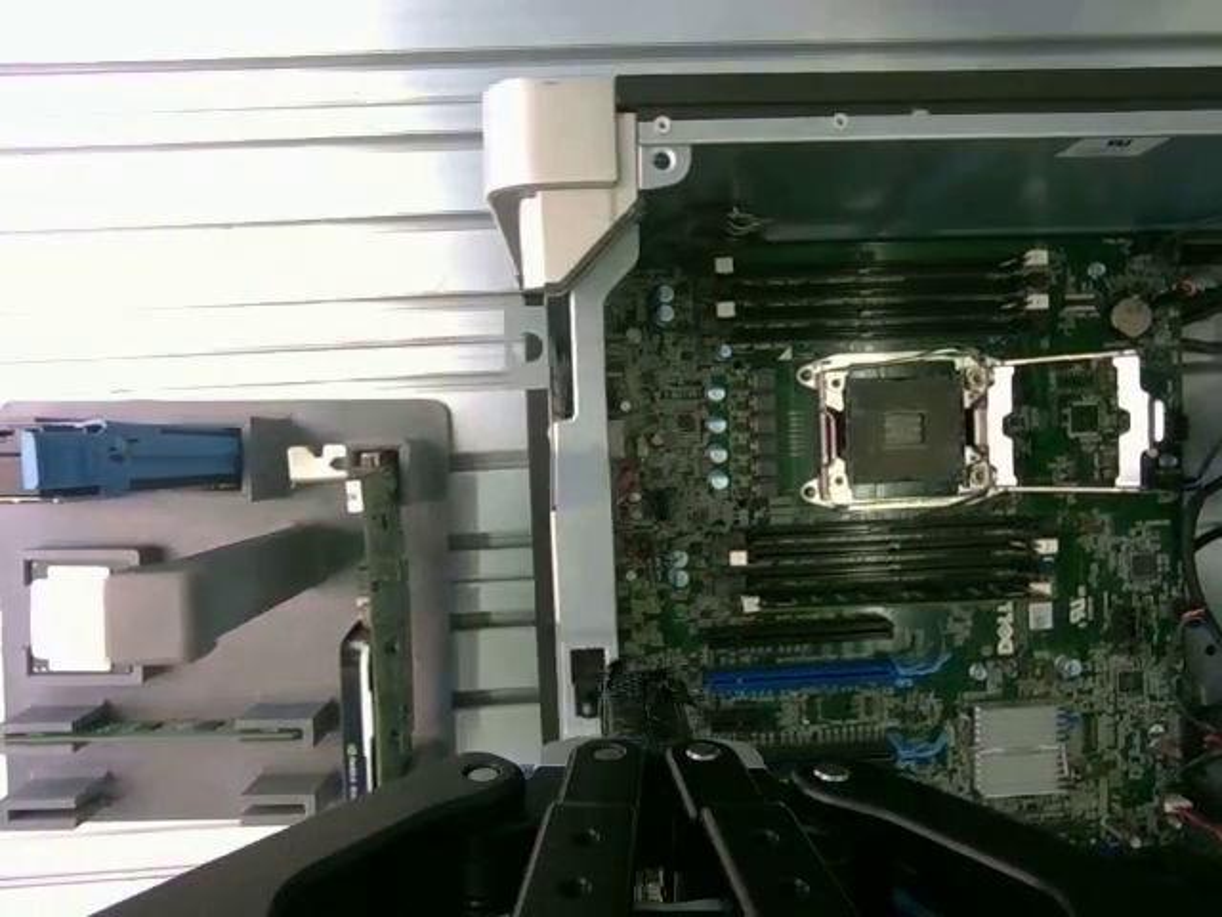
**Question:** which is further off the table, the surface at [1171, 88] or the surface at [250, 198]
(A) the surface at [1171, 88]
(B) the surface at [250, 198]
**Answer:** A

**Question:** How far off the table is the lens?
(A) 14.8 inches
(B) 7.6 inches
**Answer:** A

